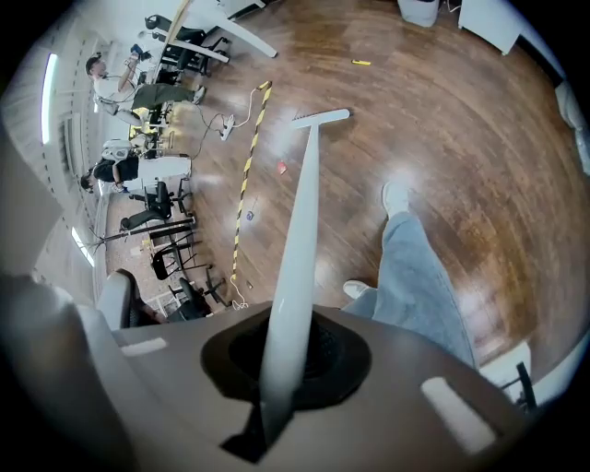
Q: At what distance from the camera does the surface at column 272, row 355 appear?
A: about 6.7 cm
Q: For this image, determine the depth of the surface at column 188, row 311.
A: about 142.9 cm
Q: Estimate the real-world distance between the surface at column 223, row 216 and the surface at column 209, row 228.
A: about 47.4 cm
